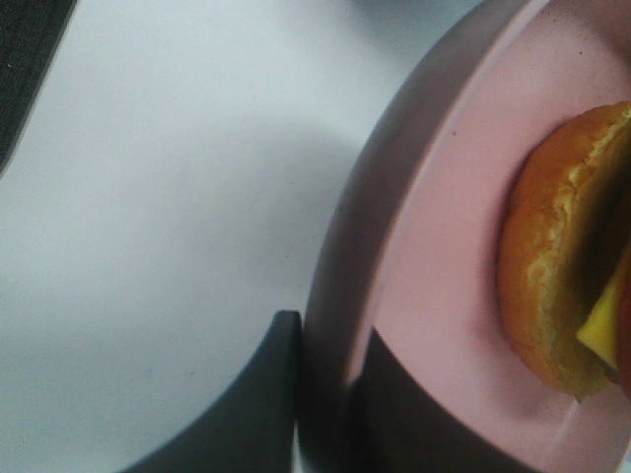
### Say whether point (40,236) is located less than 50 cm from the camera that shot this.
yes

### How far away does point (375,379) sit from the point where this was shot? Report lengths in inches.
3.4

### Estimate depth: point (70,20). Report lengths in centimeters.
21.3

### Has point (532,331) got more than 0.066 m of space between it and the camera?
yes

